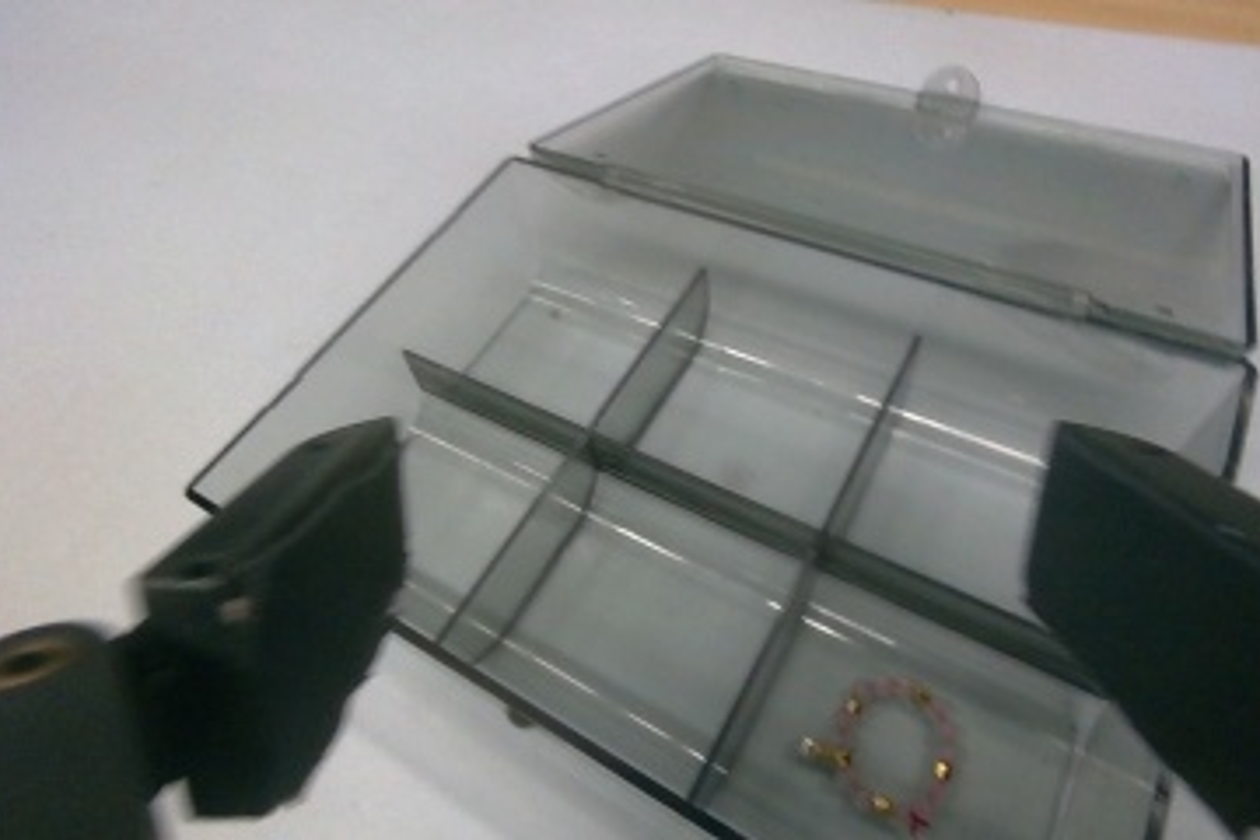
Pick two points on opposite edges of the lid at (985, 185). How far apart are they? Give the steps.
True size ≈ 20.6 cm
Endpoints: (648, 88), (1247, 261)
Size in pixels = √((1247 − 648)² + (261 − 88)²) = 623 px
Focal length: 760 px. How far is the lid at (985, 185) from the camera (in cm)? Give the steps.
Distance from the camera = focal length × true size / size in pixels = 760 × 20.6 / 623 = 25.1 cm
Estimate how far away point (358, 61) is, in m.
0.344
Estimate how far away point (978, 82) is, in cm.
27.6
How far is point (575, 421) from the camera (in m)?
0.214
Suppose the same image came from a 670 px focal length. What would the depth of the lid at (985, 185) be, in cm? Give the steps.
Distance from the camera = focal length × true size / size in pixels = 670 × 20.6 / 623 = 22.2 cm
